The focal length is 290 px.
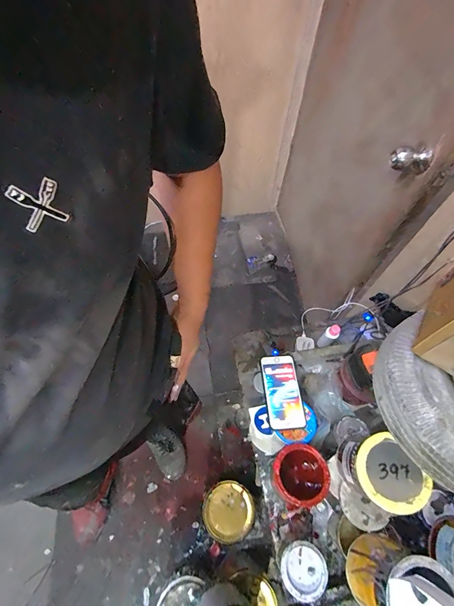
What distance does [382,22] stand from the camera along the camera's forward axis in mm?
867

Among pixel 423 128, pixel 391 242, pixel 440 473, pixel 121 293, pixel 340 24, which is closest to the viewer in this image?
pixel 121 293

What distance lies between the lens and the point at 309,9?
3.538ft

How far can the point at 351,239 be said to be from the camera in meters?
1.011

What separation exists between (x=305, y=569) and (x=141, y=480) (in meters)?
0.823

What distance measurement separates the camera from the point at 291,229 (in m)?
1.711

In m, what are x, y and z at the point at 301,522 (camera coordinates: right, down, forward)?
(0.155, 0.457, 0.610)

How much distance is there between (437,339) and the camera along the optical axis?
12.62 inches

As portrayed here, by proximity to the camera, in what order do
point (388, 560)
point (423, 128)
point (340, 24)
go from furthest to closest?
point (340, 24)
point (423, 128)
point (388, 560)

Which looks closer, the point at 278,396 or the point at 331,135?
the point at 278,396

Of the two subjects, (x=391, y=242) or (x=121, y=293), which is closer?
(x=121, y=293)

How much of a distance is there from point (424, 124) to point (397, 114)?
0.491 ft

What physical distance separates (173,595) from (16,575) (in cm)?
54.7

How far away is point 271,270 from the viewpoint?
174.6 centimetres

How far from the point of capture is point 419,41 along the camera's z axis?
73.3 centimetres

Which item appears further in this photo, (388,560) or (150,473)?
(150,473)

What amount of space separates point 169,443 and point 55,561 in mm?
513

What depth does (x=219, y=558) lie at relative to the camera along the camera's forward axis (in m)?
1.012

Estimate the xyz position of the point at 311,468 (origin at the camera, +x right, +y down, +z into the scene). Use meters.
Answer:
(0.189, 0.371, 0.654)

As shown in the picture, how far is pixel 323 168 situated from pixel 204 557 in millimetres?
1570

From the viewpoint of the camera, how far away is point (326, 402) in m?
0.701

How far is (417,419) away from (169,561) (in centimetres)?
109.8

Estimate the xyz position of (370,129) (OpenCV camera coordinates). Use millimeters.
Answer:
(447, -539, 909)
